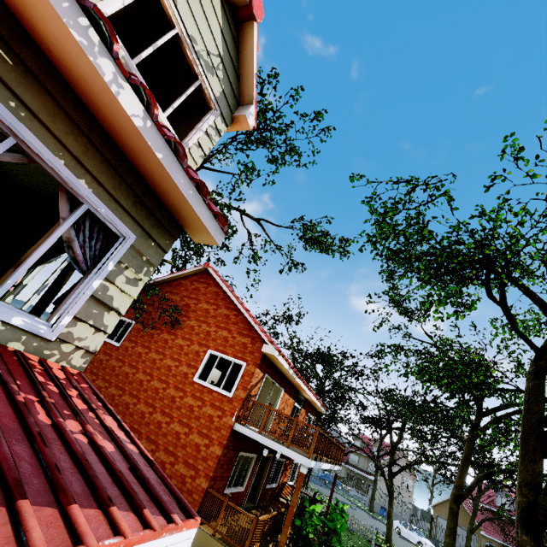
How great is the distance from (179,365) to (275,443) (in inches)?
210

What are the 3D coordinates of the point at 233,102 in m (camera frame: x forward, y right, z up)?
(4.54, -0.66, 2.83)

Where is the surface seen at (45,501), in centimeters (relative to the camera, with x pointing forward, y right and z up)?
(131, -109, -109)

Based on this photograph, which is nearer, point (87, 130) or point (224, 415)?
point (87, 130)

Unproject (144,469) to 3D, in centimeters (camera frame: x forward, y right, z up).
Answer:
(213, -101, -153)

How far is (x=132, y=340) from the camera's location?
1373cm

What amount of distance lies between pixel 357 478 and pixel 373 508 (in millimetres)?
13986

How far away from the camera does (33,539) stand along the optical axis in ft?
3.58

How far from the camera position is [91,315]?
3062 millimetres

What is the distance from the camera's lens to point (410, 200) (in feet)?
25.5

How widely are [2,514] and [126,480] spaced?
81cm

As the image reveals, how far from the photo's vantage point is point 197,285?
1455 centimetres

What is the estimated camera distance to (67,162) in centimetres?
263

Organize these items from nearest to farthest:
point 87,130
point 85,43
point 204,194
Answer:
point 85,43 < point 87,130 < point 204,194

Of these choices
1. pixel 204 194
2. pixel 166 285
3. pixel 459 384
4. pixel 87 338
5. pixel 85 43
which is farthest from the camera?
pixel 166 285

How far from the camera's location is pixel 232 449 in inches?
404

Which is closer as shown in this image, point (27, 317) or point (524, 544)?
point (27, 317)

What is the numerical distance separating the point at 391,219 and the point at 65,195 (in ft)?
26.6

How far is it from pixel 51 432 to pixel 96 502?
60 cm

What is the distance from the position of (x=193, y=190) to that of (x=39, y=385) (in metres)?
2.46

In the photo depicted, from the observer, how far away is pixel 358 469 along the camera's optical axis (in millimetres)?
47375

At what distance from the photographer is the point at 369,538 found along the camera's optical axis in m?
20.2

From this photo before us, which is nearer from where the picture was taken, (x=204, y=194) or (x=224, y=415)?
(x=204, y=194)
